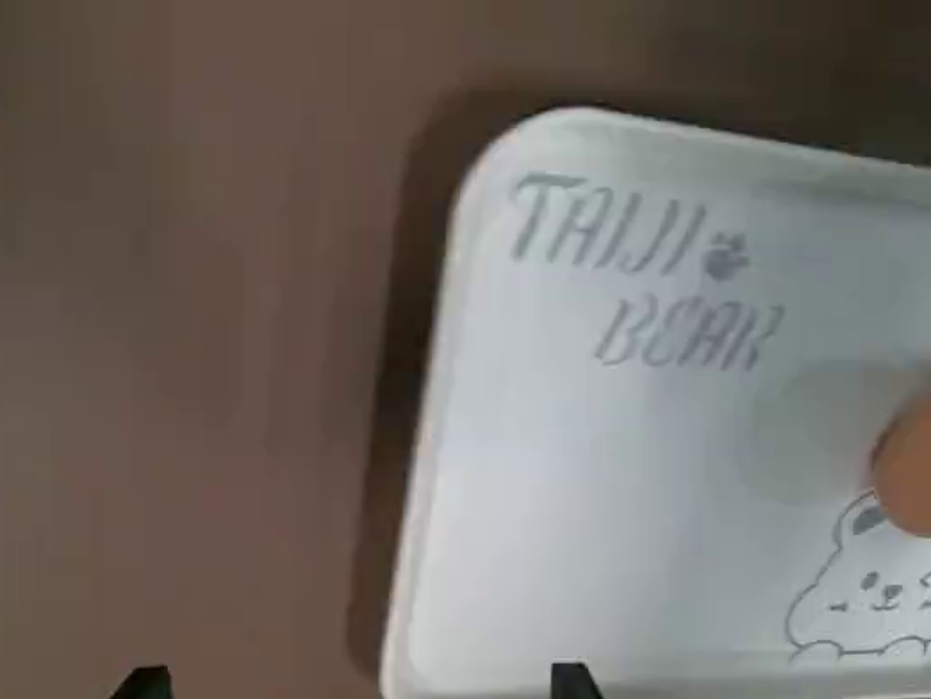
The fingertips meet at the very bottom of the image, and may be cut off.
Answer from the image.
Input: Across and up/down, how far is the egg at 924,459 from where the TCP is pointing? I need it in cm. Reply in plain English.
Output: The in-plane displacement between the gripper axis and the egg at 924,459 amounts to 20.4 cm to the right and 3.2 cm up.
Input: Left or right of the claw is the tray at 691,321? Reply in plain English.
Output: Relative to my fingers, the tray at 691,321 is on my right.
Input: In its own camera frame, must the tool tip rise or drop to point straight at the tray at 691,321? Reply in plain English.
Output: In the wrist camera image, pointing straight at the tray at 691,321 requires the gripper to move up.
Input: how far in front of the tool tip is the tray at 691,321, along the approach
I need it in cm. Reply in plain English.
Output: The approach-axis offset between the TCP and the tray at 691,321 is 8.2 cm.
